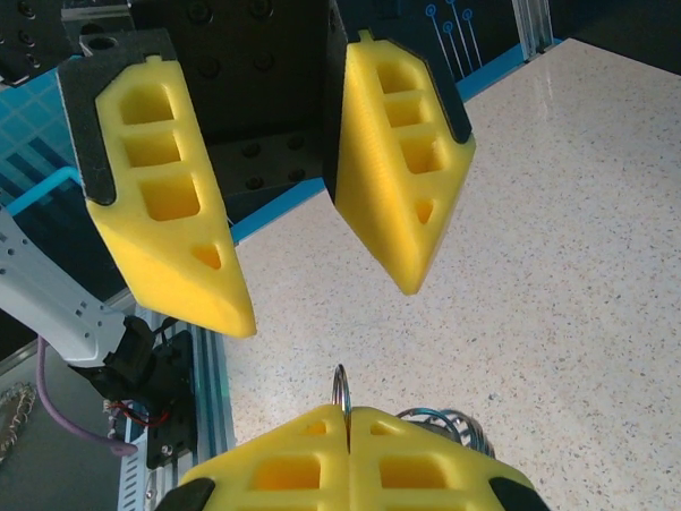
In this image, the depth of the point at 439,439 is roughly 7.4 centimeters.
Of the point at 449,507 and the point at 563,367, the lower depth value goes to the point at 449,507.
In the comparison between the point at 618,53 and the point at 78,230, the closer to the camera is the point at 618,53.
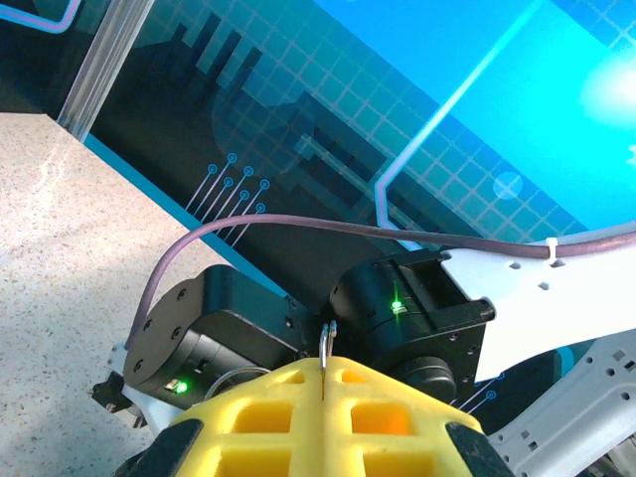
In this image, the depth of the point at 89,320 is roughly 40.1 centimeters.
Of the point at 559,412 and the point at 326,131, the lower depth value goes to the point at 559,412.
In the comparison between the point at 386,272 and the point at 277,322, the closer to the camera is the point at 277,322.
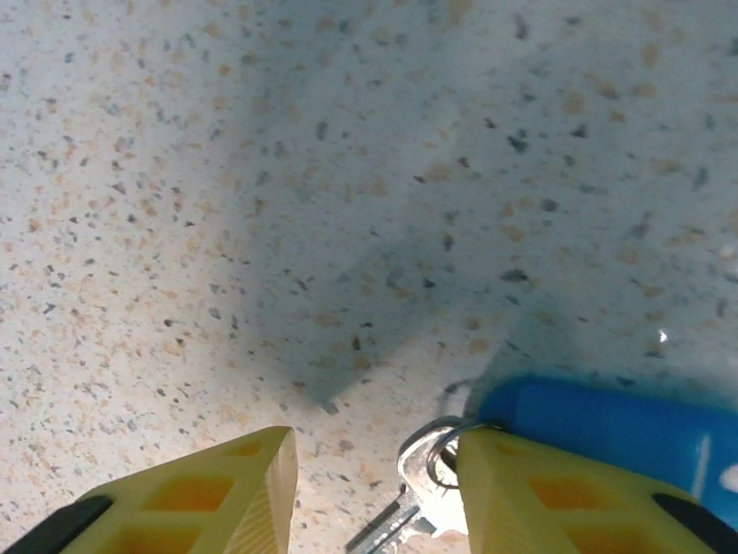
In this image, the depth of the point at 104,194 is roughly 10.1 centimeters.
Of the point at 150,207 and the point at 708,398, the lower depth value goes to the point at 708,398.
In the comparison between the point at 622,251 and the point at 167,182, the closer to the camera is the point at 622,251.
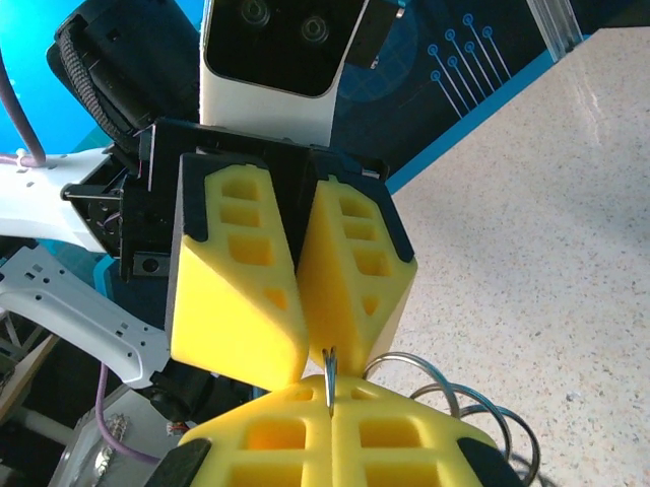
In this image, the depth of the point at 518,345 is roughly 36.1 centimeters.
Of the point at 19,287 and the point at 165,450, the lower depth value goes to the point at 19,287.
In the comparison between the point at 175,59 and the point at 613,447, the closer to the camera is the point at 175,59.
